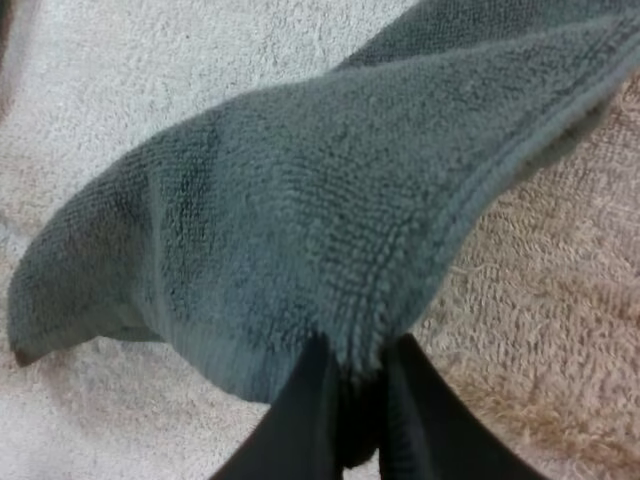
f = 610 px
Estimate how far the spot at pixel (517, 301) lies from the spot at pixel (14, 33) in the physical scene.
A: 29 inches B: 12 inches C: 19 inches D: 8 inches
B
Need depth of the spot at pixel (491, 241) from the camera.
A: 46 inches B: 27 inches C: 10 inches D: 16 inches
C
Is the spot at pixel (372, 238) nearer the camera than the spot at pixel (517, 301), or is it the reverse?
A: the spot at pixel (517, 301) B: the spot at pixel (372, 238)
B
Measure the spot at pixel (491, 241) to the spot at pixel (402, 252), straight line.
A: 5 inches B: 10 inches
A
